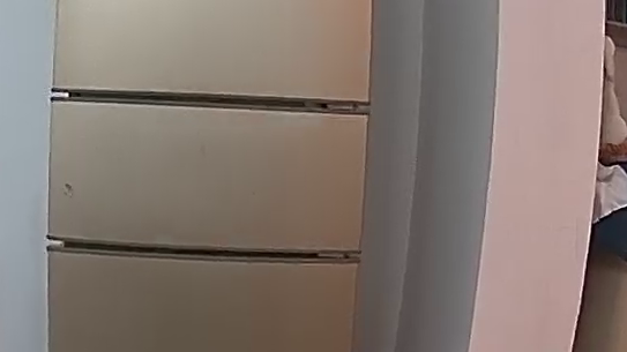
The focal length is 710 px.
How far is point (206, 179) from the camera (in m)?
1.15
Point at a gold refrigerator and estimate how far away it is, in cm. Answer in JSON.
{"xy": [213, 2], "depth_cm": 113.0}
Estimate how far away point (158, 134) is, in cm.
114.3
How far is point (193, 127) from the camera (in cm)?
114.3
